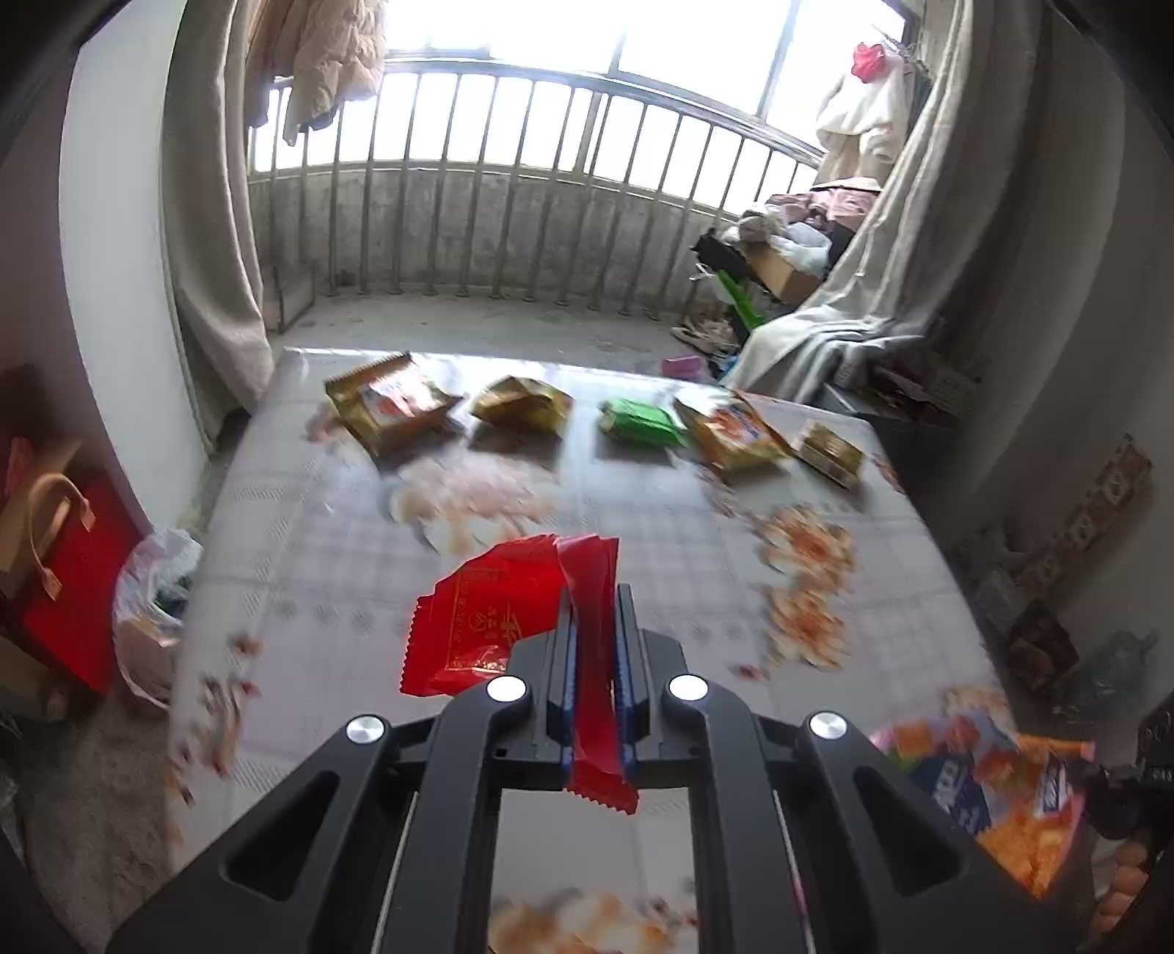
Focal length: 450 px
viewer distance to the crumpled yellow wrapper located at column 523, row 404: 15.9in
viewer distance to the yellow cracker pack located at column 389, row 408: 15.0in
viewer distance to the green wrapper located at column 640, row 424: 16.7in
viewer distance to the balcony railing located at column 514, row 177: 63.4in
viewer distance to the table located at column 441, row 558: 11.8in
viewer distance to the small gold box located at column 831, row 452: 17.7in
